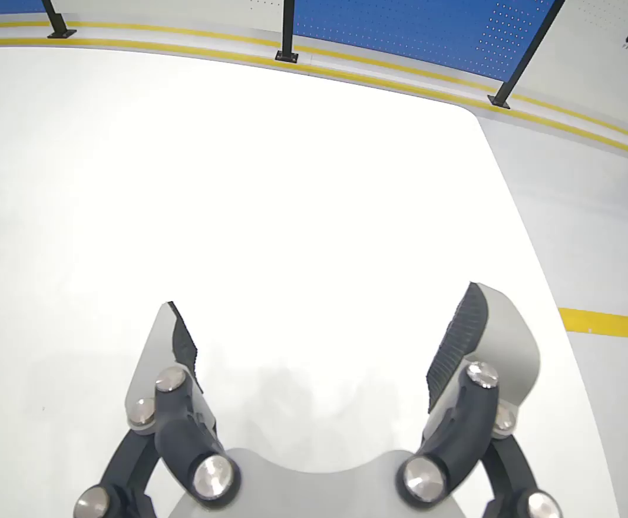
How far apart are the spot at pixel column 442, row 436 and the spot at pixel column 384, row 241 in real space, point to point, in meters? My estimate is 0.205 meters.
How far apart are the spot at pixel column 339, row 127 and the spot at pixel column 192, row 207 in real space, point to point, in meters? My estimate is 0.207 meters.
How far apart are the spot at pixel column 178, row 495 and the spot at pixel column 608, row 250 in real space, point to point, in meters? My estimate is 1.973 meters.
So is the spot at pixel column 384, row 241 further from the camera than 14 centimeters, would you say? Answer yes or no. yes
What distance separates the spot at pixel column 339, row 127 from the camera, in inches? Depth: 14.0 inches.
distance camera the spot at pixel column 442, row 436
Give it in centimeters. I'd say 6.3 centimeters.
